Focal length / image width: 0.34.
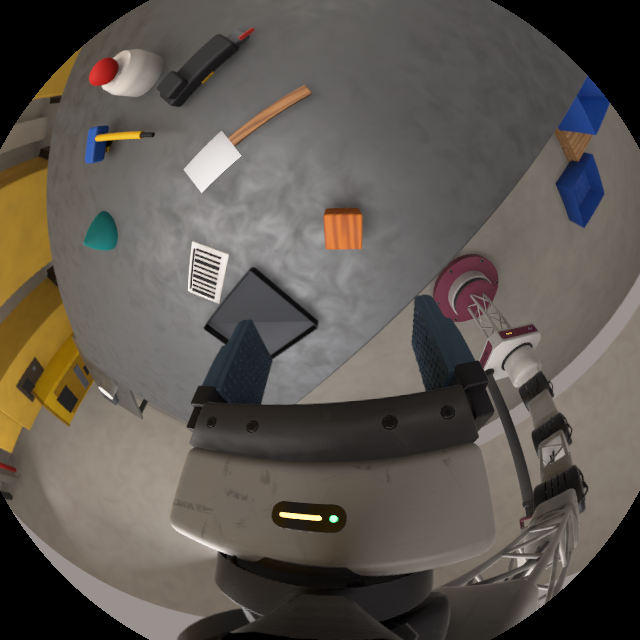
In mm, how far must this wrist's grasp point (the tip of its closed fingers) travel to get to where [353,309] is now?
361

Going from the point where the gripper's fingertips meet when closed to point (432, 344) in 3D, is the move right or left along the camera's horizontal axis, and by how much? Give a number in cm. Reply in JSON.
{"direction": "right", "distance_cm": 4.1}

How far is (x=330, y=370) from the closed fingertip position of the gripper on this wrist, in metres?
0.52

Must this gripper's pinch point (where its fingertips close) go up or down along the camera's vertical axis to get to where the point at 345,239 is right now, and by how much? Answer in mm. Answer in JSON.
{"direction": "up", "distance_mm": 134}

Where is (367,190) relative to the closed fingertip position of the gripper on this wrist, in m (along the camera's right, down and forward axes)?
(0.072, -0.229, 0.193)

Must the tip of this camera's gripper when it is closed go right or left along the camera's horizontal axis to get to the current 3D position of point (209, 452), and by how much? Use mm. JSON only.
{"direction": "left", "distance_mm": 46}

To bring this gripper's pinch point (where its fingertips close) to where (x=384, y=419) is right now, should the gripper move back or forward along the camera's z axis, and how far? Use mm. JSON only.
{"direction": "back", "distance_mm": 74}

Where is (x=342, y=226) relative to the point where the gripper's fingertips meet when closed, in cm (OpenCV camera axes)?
(2.5, -15.1, 18.3)

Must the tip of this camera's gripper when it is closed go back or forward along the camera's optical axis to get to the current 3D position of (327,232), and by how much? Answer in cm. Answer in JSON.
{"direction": "forward", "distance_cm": 19.0}

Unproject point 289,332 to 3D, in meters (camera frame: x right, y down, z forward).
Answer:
(-0.075, 0.031, 0.536)

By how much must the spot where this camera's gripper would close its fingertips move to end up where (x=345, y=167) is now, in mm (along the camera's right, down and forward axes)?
(33, -261, 170)

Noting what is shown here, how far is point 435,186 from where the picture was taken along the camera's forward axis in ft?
0.98

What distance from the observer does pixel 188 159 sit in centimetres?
28.3

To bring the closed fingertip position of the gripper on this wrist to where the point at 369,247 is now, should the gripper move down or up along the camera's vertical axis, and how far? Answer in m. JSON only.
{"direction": "up", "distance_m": 0.144}

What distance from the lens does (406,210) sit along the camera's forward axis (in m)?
0.34

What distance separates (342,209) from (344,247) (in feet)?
0.22

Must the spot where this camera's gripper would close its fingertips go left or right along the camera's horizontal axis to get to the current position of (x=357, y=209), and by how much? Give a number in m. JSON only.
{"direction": "right", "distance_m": 0.053}

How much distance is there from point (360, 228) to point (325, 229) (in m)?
0.05

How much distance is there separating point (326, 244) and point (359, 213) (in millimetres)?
73

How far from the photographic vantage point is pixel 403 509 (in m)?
0.04
